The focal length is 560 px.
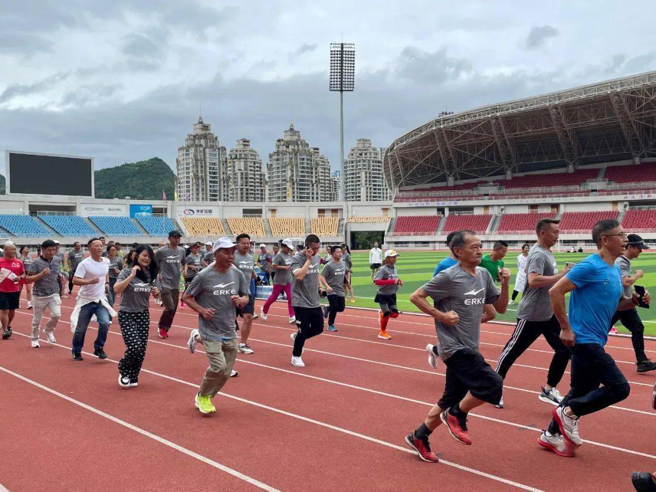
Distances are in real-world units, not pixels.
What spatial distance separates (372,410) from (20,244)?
5447 centimetres

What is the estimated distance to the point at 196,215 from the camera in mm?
67188

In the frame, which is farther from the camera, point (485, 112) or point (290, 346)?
point (485, 112)

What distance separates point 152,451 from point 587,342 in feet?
13.0

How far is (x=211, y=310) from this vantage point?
6219 millimetres

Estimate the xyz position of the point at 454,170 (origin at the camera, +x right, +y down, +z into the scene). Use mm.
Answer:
(15564, -9338, 69625)

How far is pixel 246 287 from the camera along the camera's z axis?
21.7 ft

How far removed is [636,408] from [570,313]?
7.72ft

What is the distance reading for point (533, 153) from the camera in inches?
2625

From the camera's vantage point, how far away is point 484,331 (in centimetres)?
1209

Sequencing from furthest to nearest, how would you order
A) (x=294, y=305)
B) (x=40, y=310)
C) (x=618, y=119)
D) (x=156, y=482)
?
1. (x=618, y=119)
2. (x=40, y=310)
3. (x=294, y=305)
4. (x=156, y=482)

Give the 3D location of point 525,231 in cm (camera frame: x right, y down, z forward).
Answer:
(2127, -154, 6084)

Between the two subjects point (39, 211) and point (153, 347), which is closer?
point (153, 347)

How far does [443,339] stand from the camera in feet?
15.9

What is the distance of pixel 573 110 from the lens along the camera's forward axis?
175 feet

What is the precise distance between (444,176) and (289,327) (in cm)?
6236

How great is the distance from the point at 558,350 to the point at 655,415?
3.84 ft

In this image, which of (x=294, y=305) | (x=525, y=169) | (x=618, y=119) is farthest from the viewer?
(x=525, y=169)

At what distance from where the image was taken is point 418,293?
4.78 metres

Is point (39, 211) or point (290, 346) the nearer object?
point (290, 346)

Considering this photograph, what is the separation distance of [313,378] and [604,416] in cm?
369

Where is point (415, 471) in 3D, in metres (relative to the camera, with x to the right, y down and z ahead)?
(0.72, 1.87, 4.67)

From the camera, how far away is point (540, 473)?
15.2 feet
